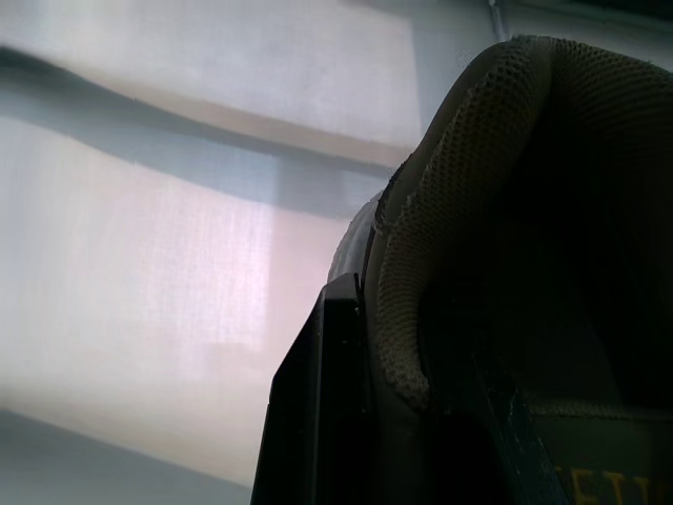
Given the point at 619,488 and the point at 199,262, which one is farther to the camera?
the point at 199,262

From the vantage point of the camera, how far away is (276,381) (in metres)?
0.068

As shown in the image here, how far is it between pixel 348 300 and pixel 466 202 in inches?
0.95

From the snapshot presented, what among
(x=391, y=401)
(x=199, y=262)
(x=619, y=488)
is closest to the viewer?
(x=391, y=401)

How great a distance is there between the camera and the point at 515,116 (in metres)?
0.060

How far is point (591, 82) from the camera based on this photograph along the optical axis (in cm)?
7.0

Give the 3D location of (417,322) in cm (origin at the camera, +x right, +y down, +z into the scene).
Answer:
(1.3, 1.1, 6.6)

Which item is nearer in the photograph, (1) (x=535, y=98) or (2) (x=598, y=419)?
(1) (x=535, y=98)

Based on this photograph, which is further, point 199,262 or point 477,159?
point 199,262

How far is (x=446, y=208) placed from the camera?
6.5 cm

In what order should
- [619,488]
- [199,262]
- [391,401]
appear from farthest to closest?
[199,262], [619,488], [391,401]

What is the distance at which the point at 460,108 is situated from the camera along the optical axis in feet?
0.213

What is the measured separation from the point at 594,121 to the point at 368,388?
0.061 m

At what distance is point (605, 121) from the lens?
73 millimetres

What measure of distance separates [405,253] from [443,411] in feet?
0.083

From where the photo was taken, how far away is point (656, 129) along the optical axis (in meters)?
0.076

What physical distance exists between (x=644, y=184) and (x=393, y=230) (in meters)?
0.051

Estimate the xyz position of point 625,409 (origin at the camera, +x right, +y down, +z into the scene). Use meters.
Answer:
(0.064, 0.036, 0.092)

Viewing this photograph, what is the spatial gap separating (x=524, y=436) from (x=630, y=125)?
0.184ft

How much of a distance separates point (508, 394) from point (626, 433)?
0.049 metres

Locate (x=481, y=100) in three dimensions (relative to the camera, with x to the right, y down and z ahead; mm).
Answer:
(21, -22, 61)

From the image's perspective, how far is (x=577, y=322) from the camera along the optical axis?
107mm

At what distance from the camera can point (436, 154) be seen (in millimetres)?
66
